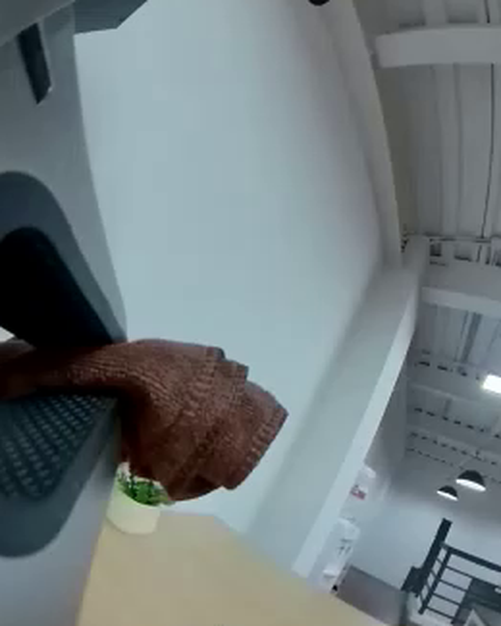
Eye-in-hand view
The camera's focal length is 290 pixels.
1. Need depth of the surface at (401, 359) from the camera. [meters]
1.92 m
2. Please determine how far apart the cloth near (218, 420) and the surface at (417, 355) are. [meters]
3.98 m
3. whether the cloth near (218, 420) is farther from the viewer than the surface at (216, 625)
No
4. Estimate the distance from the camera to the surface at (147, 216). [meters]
0.65 m
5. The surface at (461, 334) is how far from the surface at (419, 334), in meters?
0.51 m
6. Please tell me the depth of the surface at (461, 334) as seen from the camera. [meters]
2.62 m
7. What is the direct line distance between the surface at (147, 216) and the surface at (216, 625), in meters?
0.82 m
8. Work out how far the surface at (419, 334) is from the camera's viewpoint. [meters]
3.06 m
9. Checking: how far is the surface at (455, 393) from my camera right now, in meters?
3.09 m
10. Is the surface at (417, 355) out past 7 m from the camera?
No
